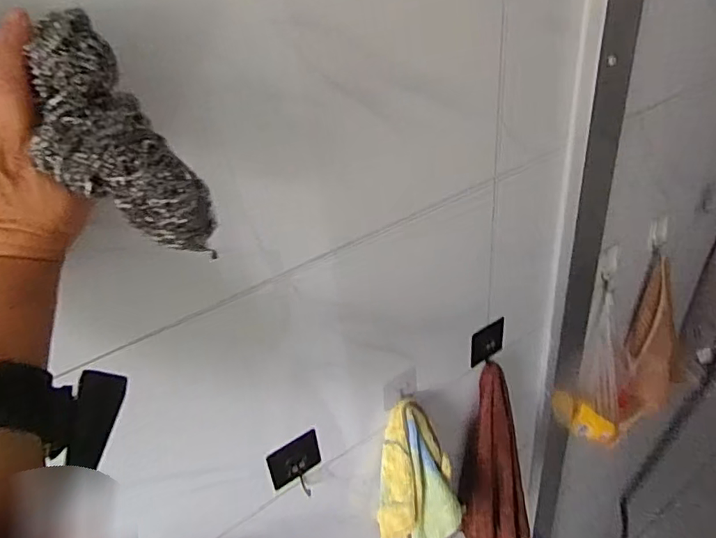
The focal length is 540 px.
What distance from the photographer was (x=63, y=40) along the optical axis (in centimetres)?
29.5

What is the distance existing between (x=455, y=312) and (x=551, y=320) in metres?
0.233

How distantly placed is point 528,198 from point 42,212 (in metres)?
0.570

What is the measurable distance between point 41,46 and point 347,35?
0.249 metres

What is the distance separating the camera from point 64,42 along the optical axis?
0.969ft

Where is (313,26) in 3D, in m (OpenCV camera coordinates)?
(-0.036, -0.199, 0.444)

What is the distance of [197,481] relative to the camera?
61.9cm

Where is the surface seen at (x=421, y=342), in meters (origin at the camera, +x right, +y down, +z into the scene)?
(0.082, 0.095, 0.702)

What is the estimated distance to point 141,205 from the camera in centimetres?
30.9

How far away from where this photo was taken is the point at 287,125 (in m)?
0.471

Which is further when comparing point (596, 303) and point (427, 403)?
point (596, 303)

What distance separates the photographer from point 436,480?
76.5cm

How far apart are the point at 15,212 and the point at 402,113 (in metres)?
0.342

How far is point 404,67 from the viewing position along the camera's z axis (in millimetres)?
507

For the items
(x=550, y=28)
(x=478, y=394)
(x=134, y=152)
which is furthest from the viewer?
(x=478, y=394)

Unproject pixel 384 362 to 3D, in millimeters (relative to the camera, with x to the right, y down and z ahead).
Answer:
(33, 117, 675)

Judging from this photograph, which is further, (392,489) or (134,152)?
(392,489)

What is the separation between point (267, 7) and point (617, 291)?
0.799 metres

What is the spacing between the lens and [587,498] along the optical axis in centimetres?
129.1

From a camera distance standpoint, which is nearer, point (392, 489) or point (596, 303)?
point (392, 489)

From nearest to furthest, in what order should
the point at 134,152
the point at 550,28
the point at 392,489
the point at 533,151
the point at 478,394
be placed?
the point at 134,152 < the point at 550,28 < the point at 533,151 < the point at 392,489 < the point at 478,394

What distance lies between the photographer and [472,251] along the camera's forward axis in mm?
683

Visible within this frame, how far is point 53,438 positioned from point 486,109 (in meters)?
0.505
